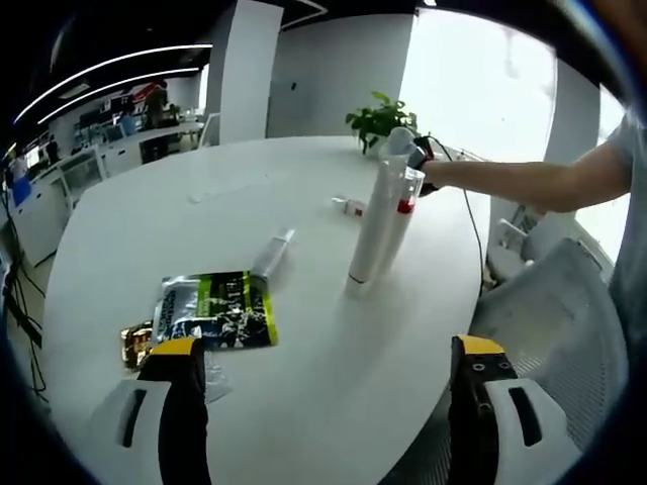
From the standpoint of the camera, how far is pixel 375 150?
0.955m

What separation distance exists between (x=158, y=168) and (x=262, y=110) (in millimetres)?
2443

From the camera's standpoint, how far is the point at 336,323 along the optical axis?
0.247 meters

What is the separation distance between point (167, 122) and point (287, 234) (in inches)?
119.24

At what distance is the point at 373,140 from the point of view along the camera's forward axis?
925 mm

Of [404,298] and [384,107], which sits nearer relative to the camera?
[404,298]

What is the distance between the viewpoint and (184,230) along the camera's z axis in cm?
34.2

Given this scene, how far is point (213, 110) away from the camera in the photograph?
211.6 cm

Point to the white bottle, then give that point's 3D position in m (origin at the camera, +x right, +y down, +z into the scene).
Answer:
(376, 227), at (0.050, -0.015, 0.216)

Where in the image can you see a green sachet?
(217, 311)

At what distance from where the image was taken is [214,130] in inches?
85.40

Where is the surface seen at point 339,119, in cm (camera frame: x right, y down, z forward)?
(15.3, -166.4, 255.5)

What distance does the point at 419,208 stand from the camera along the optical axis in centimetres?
57.3

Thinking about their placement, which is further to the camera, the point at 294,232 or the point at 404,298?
the point at 294,232

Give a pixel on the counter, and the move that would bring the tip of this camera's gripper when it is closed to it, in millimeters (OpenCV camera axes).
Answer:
[303, 404], offset (-20, 105, 38)

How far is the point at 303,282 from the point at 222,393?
184mm

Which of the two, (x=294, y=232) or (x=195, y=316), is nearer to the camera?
(x=195, y=316)

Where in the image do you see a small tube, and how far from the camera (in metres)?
(273, 253), 0.292 metres

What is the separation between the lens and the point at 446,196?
737 mm

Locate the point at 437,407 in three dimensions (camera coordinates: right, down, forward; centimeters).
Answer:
(12.1, 18.2, 16.0)

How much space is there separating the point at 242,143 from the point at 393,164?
1.008 m
